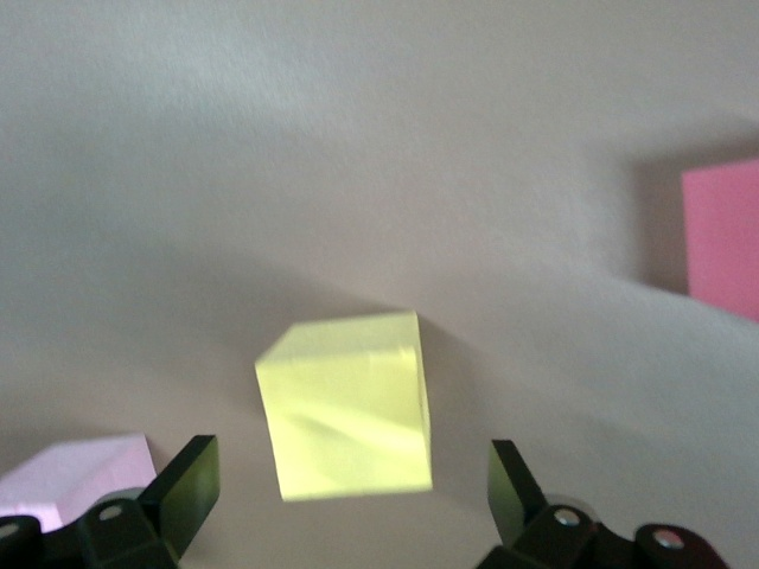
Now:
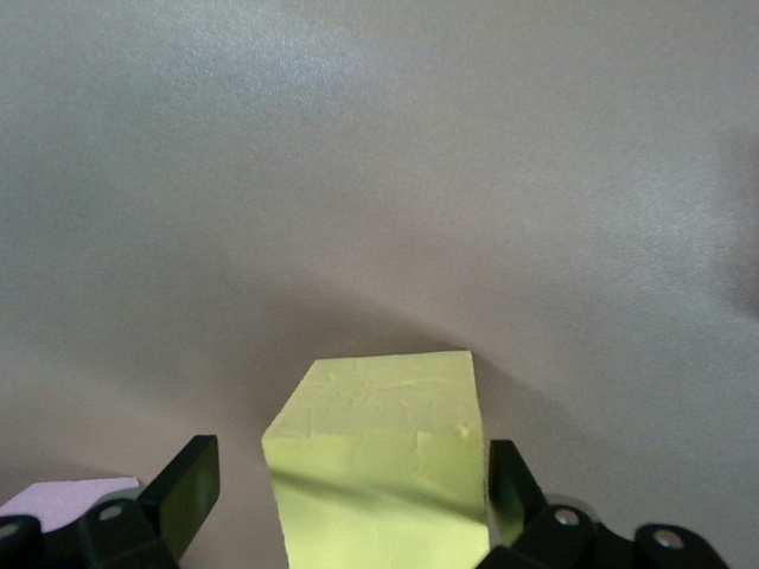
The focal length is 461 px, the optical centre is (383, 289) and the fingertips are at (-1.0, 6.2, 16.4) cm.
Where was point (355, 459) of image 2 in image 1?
[327, 382]
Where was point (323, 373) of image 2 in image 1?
[300, 331]
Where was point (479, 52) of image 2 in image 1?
[412, 87]
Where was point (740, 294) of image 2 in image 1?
[616, 264]
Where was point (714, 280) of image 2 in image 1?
[595, 252]
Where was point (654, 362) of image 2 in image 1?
[556, 315]
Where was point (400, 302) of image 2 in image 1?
[359, 277]
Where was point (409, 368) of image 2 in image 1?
[368, 324]
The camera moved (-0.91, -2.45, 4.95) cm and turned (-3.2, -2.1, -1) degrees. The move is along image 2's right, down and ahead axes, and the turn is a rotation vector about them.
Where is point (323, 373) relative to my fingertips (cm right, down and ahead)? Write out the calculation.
Same point in image 1: (300, 331)
Lens distortion: small
Without the rotation = (300, 331) rotated by (3.2, 2.1, 1) degrees = (317, 304)
Shift in y = 304 - 373 = -69 px
Pixels from centre = 304 - 289 = 15 px
Depth = (focal length * move down - pixels from centre * move ahead) / shift = (461 * (-2.45) - 15 * 4.95) / (-69) = (-1129.45 - 74.25) / (-69) = -1203.7 / (-69) = 17.4 cm
Right of the camera = (x - centre x) * depth / focal length = (323 - 383) * 17.4 / 461 = -2.3 cm
Down from the camera = (y - centre y) * depth / focal length = (373 - 289) * 17.4 / 461 = 3.2 cm
Offset = (right, down, depth) - fingertips = (-2.3, 3.2, 17.4) - (-1.0, 6.2, 16.4) = (-1.3, -3.0, 1.0) cm
If I closed now, would that point be between the fingertips? no
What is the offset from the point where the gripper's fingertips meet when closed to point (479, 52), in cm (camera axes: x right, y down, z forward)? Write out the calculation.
Same point in image 1: (412, 87)
Lens distortion: small
Without the rotation = (412, 87) rotated by (3.2, 2.1, 1) degrees = (434, 56)
Shift in x = 434 - 479 = -45 px
Pixels from centre = 434 - 383 = 51 px
Depth = (focal length * move right - pixels from centre * move ahead) / shift = (461 * (-0.91) - 51 * 4.95) / (-45) = (-419.51 - 252.45) / (-45) = -671.96 / (-45) = 14.9 cm
Right of the camera = (x - centre x) * depth / focal length = (479 - 383) * 14.9 / 461 = 3.1 cm
Down from the camera = (y - centre y) * depth / focal length = (52 - 289) * 14.9 / 461 = -7.7 cm
Offset = (right, down, depth) - fingertips = (3.1, -7.7, 14.9) - (-1.0, 6.2, 16.4) = (4.1, -13.9, -1.5) cm
If I closed now, would that point be between the fingertips? no
